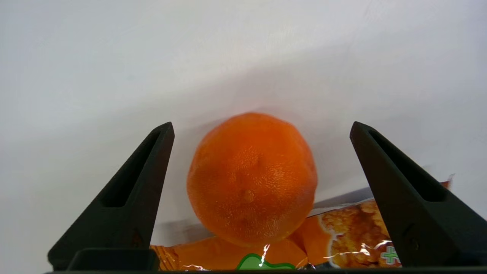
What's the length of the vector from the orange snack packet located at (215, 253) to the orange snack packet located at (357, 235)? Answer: roughly 94 mm
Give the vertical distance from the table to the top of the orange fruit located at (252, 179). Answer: roughly 74 mm
